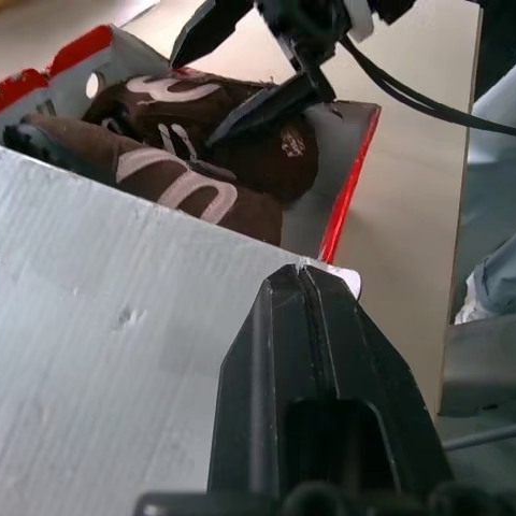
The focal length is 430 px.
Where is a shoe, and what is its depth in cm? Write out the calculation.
Pixel: (147, 172)
Edges: (18, 124), (281, 222)
Span in pixels = √((281 − 18)² + (222 − 124)²) = 281 px
True span ≈ 12.9 cm
Depth = focal length × true span ÷ span in pixels = 430 × 12.9 ÷ 281 = 19.7 cm
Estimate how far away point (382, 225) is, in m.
0.30
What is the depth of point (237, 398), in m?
0.06
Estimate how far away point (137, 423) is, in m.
0.12
